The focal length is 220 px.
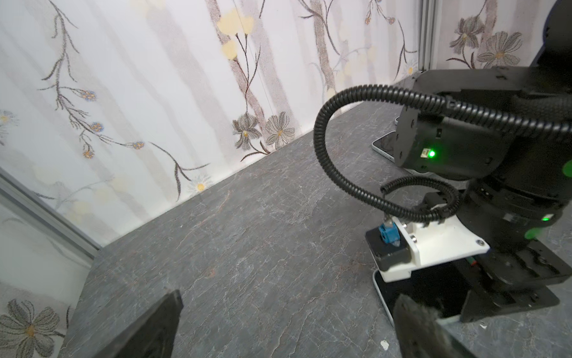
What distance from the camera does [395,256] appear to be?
0.19 metres

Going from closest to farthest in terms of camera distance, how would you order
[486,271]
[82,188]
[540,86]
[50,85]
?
[540,86]
[486,271]
[50,85]
[82,188]

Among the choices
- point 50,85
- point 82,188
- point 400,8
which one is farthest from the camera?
point 400,8

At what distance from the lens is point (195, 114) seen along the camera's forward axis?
0.57 metres

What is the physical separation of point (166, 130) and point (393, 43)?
76.3 centimetres

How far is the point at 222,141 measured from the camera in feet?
2.05

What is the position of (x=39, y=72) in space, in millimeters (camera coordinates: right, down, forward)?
(-479, -192, 418)

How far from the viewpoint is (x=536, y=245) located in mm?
182

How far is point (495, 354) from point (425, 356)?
24.1 cm

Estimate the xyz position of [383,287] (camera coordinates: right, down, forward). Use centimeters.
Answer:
(13.1, 13.6, 28.8)

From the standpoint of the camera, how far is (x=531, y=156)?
5.53 inches

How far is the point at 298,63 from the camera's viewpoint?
0.63m

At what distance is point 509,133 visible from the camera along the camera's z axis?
0.14 meters

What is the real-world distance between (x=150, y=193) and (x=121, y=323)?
31.0 cm

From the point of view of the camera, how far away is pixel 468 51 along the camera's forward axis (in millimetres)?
675

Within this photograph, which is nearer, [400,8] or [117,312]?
[117,312]

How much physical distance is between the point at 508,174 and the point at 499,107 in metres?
0.05

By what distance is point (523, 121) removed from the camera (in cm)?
12.0

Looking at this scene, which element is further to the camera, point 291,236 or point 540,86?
point 291,236

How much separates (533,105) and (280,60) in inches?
22.55

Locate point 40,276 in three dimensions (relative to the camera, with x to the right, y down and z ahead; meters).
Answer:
(-0.510, 0.190, 0.448)

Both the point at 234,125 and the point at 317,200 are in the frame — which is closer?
the point at 317,200

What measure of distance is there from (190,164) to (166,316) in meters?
0.58
